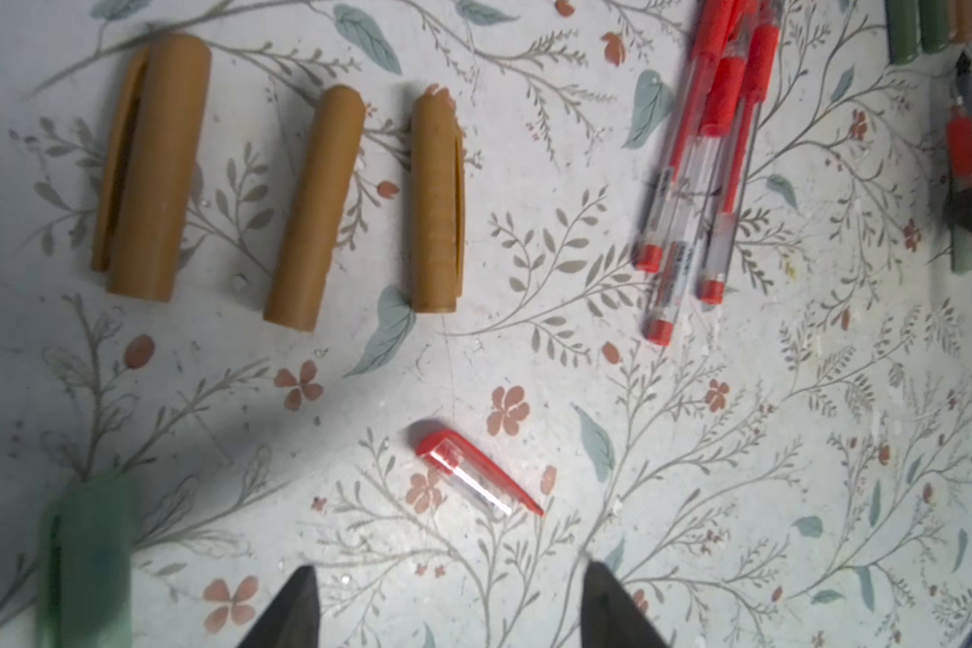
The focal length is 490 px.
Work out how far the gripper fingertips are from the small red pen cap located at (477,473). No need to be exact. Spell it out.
Six centimetres
